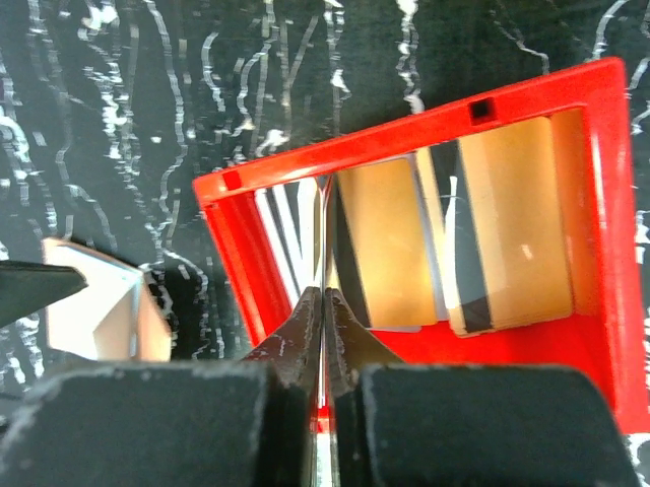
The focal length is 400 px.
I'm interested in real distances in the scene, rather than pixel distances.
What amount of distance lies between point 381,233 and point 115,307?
182mm

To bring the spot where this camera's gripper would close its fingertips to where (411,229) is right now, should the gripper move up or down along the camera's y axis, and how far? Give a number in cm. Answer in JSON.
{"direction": "up", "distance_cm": 2.8}

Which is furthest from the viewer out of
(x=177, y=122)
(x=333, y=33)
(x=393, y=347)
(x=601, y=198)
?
(x=177, y=122)

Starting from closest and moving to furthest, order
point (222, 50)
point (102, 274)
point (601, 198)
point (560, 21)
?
point (601, 198), point (560, 21), point (222, 50), point (102, 274)

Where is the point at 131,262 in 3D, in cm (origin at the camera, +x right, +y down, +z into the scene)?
(-14.4, 1.1, 28.9)

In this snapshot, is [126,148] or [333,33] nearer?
[333,33]

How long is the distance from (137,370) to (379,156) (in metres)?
0.110

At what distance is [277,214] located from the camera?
0.213 metres

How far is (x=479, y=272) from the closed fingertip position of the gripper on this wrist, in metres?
0.078

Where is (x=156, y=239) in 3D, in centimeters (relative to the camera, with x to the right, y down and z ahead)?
(-11.9, -0.5, 27.4)

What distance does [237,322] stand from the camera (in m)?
0.275

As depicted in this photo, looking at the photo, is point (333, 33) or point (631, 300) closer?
point (631, 300)

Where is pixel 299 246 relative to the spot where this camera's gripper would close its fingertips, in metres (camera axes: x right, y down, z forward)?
(-0.014, -0.020, 0.066)

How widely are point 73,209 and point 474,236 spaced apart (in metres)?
0.279

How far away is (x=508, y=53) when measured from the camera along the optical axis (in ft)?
0.569

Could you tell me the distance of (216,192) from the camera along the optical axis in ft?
0.504

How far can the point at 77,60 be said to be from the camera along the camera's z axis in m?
0.248

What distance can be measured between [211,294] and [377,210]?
0.144 m

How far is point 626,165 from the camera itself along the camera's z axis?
109 millimetres

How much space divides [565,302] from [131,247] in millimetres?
271

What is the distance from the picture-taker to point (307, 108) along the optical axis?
210 mm

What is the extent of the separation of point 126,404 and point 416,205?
162 millimetres

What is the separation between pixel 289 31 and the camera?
201 millimetres

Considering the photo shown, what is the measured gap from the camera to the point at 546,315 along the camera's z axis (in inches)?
7.10

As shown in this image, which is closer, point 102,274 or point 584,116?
point 584,116

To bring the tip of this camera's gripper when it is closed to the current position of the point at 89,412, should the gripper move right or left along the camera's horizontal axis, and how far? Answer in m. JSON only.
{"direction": "left", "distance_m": 0.018}

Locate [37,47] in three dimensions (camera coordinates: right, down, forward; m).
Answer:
(-0.189, -0.130, 0.255)
